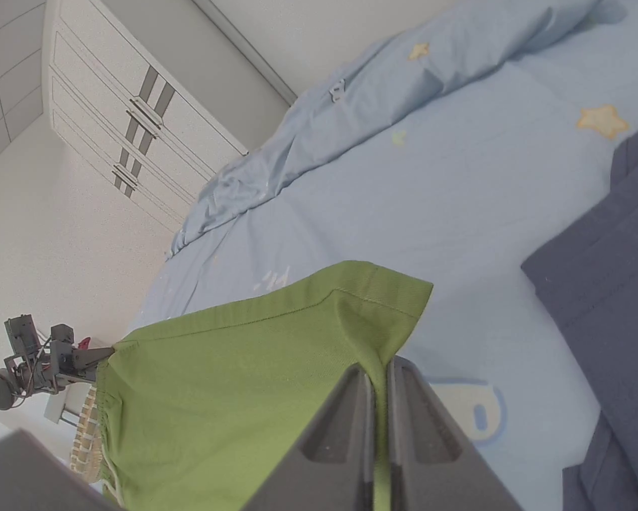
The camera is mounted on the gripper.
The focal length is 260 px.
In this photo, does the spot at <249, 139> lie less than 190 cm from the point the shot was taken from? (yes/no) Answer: Yes.
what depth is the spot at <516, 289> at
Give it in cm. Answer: 10.7 cm.
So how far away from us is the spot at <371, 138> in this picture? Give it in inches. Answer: 13.8 in.
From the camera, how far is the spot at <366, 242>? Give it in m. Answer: 0.218 m.
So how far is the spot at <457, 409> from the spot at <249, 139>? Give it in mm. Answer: 1351 mm.
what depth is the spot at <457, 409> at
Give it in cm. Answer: 10.0 cm.
